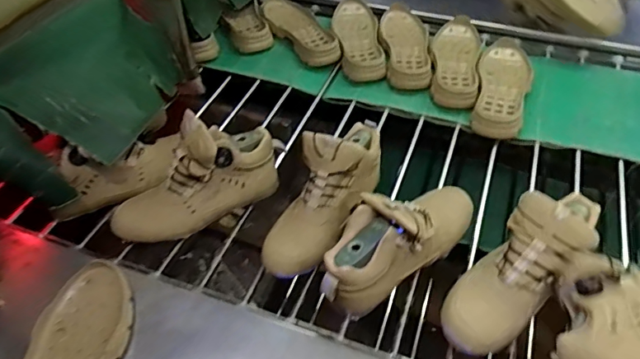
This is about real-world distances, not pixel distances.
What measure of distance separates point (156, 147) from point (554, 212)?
0.591 m

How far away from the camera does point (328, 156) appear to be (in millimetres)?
635

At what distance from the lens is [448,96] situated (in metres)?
0.902

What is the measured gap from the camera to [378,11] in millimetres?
1079

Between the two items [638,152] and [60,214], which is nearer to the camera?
[60,214]

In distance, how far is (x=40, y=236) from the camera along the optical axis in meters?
0.691

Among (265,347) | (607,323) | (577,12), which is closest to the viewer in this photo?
(607,323)

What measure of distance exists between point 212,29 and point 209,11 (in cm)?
3.6

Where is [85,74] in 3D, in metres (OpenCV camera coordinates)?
(-0.351, -0.157, 0.696)

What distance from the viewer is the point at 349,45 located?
99.5 cm

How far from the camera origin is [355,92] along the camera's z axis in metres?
0.942

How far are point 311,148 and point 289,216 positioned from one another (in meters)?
0.106

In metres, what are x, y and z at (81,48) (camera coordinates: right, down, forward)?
(-0.356, -0.195, 0.694)

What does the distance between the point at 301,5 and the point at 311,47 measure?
7.17 inches

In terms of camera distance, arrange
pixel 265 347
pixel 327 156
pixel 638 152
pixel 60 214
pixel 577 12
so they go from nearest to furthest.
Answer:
pixel 265 347 → pixel 327 156 → pixel 60 214 → pixel 638 152 → pixel 577 12

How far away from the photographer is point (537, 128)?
865 millimetres

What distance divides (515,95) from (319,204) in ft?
1.607

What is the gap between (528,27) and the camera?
1.046 meters

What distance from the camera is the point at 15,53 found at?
617mm

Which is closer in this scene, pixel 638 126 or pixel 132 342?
pixel 132 342

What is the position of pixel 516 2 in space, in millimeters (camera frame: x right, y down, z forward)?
(433, -391, 1025)

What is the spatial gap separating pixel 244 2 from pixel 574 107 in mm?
767
